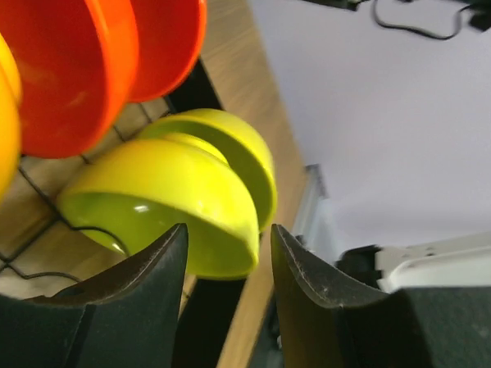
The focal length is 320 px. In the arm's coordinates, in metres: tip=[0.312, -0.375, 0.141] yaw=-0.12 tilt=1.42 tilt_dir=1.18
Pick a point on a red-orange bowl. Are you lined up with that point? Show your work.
Red-orange bowl: pixel (171, 16)
Where the gripper would land if it went straight down: (70, 255)
Error right in the image ≈ -0.028 m (as if seen from straight overhead; perspective puts the point's pixel right of the landing spot)
Error up in the image ≈ 0.124 m
Image right, in the arm's axes = (cos(yaw), sin(yaw)) = (cos(-0.12), sin(-0.12)) = (0.993, -0.120)
Image up, in the arm's axes = (-sin(yaw), cos(yaw)) = (0.120, 0.993)
Move = error right × image right + error up × image up = -0.028 × (0.993, -0.120) + 0.124 × (0.120, 0.993) = (-0.013, 0.126) m
Goal = tip + move = (0.312, -0.375) + (-0.013, 0.126) = (0.299, -0.249) m
Length of the move = √((-0.013)² + 0.126²) = 0.127 m
Lined up (within 0.02 m)? 0.127 ≥ 0.02, so no
